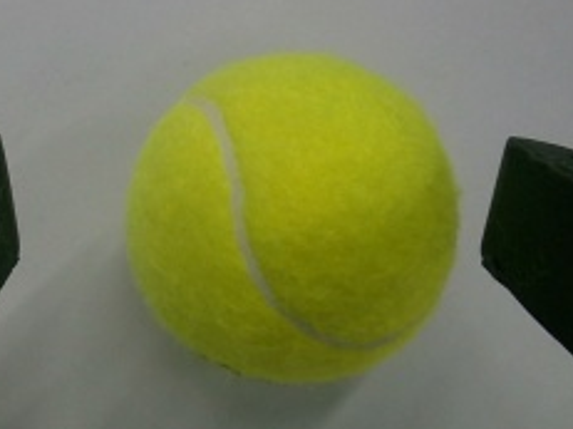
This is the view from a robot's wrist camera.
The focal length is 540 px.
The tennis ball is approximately 5.8 cm in width.
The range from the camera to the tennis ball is 8.3 cm.
